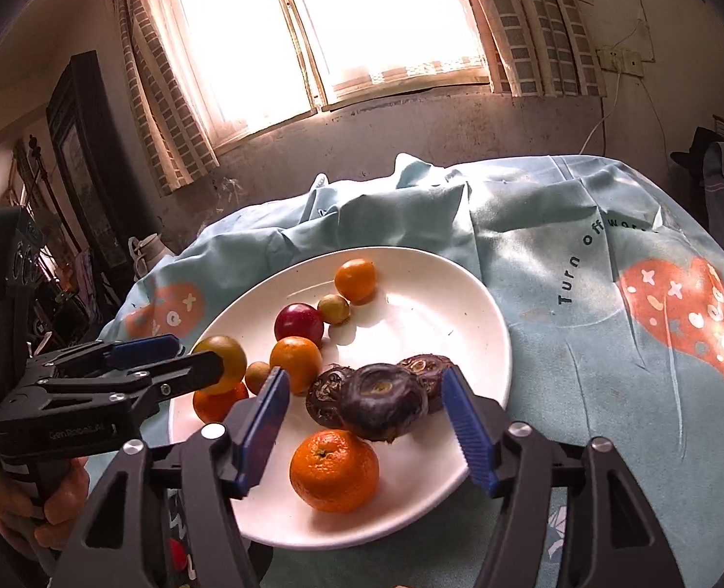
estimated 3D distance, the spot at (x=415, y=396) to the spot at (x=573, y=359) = 11 cm
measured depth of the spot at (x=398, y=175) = 43 cm
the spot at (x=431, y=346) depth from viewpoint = 21 cm
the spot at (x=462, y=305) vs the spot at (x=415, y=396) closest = The spot at (x=415, y=396)
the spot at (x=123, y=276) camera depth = 130 cm
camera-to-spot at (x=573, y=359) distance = 15 cm
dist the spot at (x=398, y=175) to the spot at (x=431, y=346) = 32 cm
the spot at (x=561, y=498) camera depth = 10 cm
